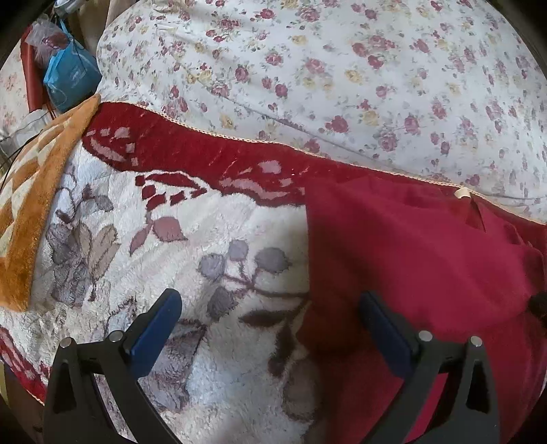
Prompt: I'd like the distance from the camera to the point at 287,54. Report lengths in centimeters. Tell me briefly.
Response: The depth of the point at 287,54 is 23.4 centimeters.

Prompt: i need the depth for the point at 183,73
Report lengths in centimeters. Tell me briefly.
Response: Seen from the camera, the point at 183,73 lies at a depth of 27.0 centimeters.

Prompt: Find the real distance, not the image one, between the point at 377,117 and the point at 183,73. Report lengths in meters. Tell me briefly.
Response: Taking depth into account, the point at 377,117 and the point at 183,73 are 0.327 meters apart.

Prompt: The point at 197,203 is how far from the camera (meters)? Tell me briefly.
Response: The point at 197,203 is at a depth of 0.228 meters.

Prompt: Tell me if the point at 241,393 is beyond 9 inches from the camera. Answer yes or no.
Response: No

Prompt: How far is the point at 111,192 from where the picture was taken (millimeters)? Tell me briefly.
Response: In this image, the depth of the point at 111,192 is roughly 226 millimeters.

